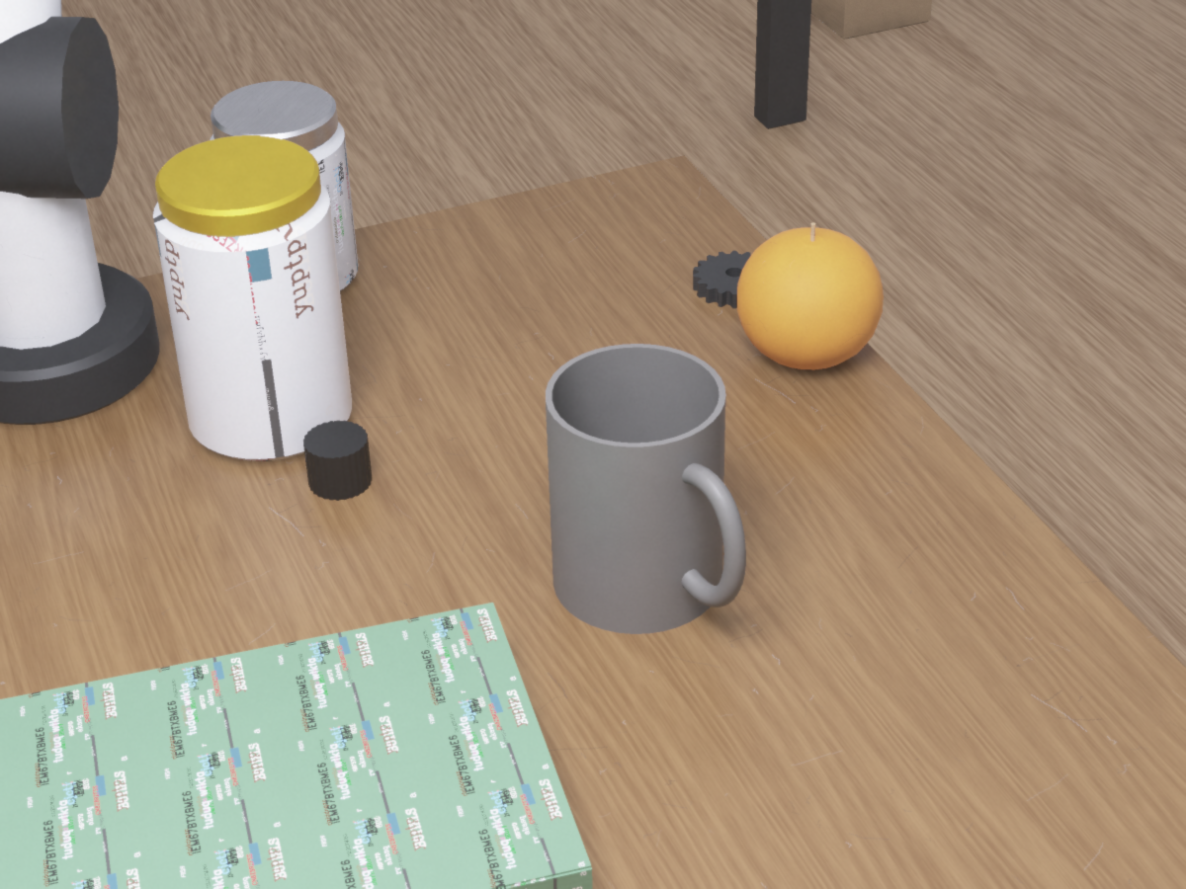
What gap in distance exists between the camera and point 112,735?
870 mm

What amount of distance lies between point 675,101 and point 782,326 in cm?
229.1

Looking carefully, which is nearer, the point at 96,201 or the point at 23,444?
the point at 23,444

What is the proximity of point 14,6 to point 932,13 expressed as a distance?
9.060 ft

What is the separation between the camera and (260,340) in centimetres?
102.9

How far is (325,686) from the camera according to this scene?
89.2cm

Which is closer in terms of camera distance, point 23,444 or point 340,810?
point 340,810

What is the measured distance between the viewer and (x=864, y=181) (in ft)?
10.196

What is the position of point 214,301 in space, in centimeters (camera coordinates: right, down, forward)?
(-18.7, -7.1, 101.6)

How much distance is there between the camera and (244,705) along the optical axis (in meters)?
0.883

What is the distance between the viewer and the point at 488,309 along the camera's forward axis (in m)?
1.195

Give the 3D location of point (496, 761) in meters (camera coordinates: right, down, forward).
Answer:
(-0.040, 0.131, 0.853)

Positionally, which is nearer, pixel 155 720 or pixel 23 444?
pixel 155 720

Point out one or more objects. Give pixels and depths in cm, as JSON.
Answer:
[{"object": "mug", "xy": [640, 495], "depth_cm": 91.6}]

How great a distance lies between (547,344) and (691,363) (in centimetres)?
22.2

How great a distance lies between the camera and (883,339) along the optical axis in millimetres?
2758

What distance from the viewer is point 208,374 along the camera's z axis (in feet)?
3.435

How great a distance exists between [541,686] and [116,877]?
218 mm
